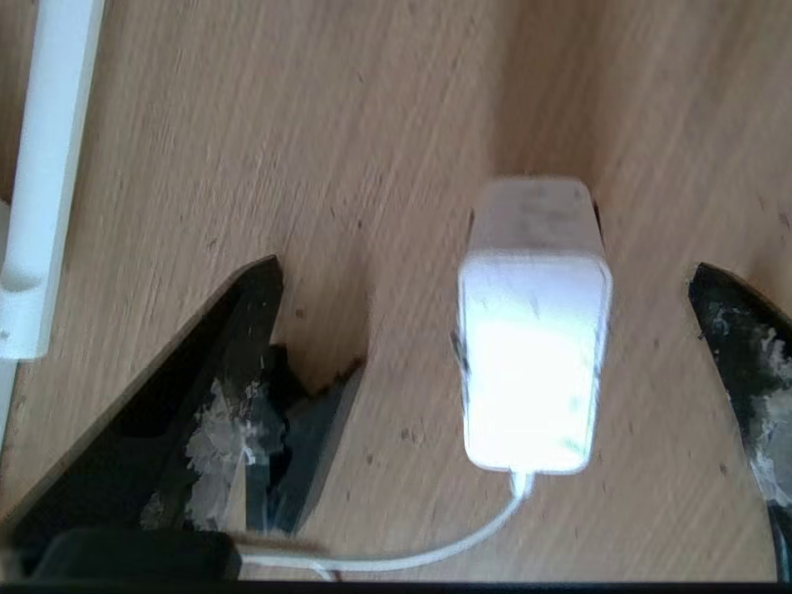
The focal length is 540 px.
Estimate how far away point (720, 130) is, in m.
0.154
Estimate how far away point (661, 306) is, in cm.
16.4
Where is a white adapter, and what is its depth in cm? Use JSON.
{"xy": [535, 275], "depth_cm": 10.4}
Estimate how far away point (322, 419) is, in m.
0.178
